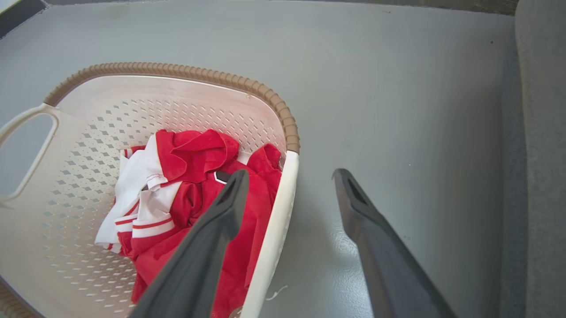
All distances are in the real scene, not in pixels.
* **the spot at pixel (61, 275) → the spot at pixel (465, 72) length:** 0.548 m.
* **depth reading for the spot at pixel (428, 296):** 0.052 m.
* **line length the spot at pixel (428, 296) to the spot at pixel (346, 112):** 0.286 m.
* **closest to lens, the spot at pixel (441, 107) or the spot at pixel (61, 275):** The spot at pixel (61, 275).
